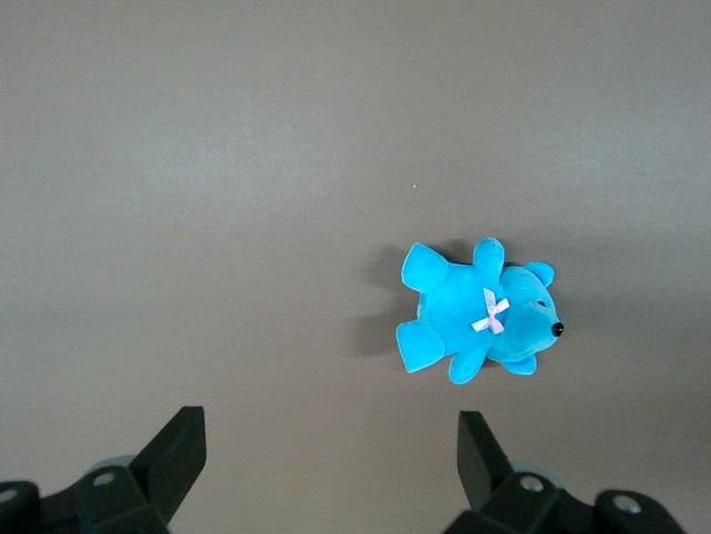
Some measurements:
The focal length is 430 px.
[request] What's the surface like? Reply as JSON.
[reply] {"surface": "plain and smooth", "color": "grayish beige"}
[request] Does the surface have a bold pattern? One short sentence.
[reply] No, the surface looks plain, with only soft shadows and highlights.
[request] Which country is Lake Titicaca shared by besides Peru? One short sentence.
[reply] Lake Titicaca is shared by Peru and Bolivia.
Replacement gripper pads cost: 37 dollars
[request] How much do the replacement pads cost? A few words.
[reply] 37 dollars
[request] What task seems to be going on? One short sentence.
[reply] A gripper seems to be about to pick up a blue teddy bear.
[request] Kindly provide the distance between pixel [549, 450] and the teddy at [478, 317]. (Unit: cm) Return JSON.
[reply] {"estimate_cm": 22.7}
